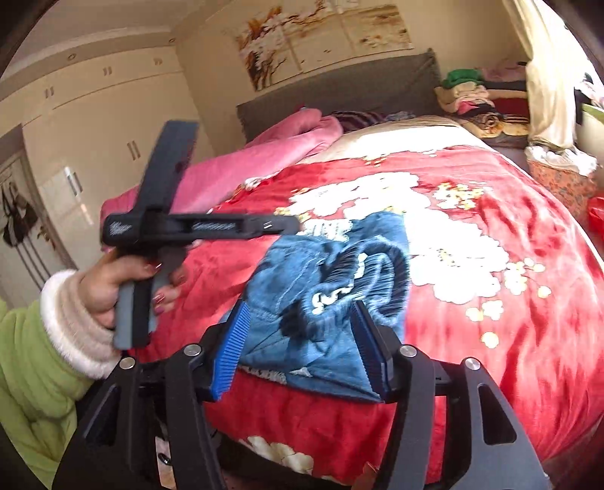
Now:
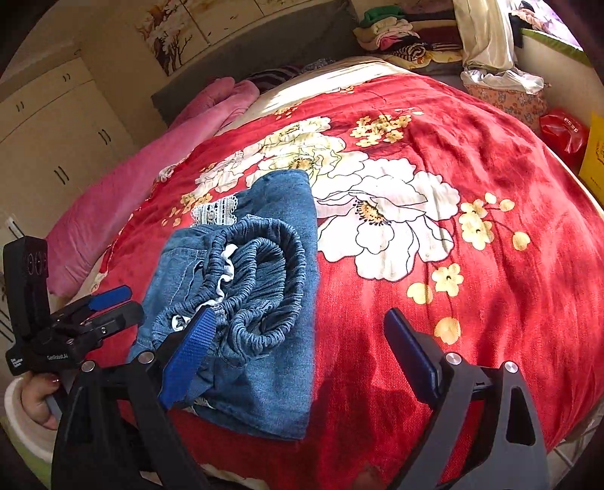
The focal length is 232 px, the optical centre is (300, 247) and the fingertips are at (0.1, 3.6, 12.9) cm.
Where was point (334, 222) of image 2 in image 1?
[420, 259]
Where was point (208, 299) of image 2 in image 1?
[343, 286]
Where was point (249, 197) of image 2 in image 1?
[361, 225]
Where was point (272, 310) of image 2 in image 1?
[383, 305]
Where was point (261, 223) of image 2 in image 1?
[387, 244]
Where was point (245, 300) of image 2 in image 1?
[365, 295]
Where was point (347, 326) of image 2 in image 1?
[427, 327]
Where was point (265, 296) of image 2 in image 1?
[376, 296]
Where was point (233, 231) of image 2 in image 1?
[369, 244]
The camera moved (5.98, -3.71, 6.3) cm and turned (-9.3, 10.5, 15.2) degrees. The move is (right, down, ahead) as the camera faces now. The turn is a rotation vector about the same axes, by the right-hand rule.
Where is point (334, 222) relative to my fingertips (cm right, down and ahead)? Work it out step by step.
Match in image 1: (420, 259)
Lens distortion: too large to triangulate
Depth by eye ≈ 20.1 cm
Right of the camera = (x - centre x) * depth / focal length = (334 - 300) * 20.1 / 232 = 2.9 cm
Down from the camera = (y - centre y) * depth / focal length = (222 - 247) * 20.1 / 232 = -2.2 cm
From the fingertips = (right, down, depth) - fingertips = (2.9, -2.2, 20.1) - (0.1, 3.6, 12.9) = (2.8, -5.8, 7.2) cm
Between the fingers? no
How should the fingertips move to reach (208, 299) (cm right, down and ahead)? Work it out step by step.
Match in image 1: (343, 286)
Lens distortion: too large to triangulate
Depth by eye ≈ 14.2 cm
Right of the camera ≈ -6.0 cm
Down from the camera ≈ 3.4 cm
From the fingertips = (right, down, depth) - fingertips = (-6.0, 3.4, 14.2) - (0.1, 3.6, 12.9) = (-6.1, -0.2, 1.3) cm
Between the fingers? no
